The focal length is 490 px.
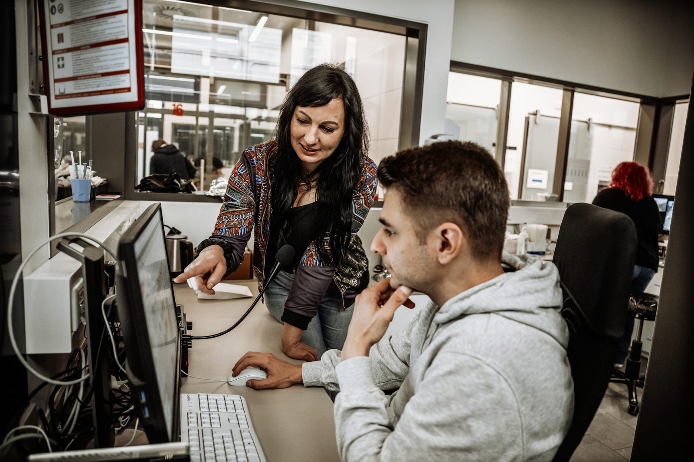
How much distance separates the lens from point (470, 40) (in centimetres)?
387

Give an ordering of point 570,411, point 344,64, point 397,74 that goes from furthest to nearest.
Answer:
point 344,64 > point 397,74 > point 570,411

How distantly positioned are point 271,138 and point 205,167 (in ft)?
15.7

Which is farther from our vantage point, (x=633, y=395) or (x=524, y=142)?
(x=524, y=142)

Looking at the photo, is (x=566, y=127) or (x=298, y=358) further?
(x=566, y=127)

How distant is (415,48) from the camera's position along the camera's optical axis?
3.32m

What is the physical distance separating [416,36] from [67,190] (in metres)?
2.36

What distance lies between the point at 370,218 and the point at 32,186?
250cm

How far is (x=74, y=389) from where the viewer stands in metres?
1.01

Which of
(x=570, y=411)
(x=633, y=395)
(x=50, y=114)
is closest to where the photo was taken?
(x=570, y=411)

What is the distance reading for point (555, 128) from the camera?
5680mm

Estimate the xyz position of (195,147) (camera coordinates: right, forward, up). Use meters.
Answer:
(-1.94, 6.24, 1.07)

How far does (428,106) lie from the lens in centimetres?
335

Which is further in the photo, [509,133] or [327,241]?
[509,133]

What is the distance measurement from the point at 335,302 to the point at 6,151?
40.9 inches

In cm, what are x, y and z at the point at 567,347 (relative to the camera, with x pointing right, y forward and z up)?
(38, 83, -20)

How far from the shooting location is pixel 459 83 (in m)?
5.29

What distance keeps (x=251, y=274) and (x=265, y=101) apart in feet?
14.3

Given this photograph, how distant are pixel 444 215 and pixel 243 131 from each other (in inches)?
230

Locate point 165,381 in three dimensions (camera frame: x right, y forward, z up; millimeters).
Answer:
(-254, 681, -210)

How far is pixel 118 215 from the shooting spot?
77.7 inches

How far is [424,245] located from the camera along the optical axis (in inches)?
33.2

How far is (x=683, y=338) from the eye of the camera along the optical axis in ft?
4.21
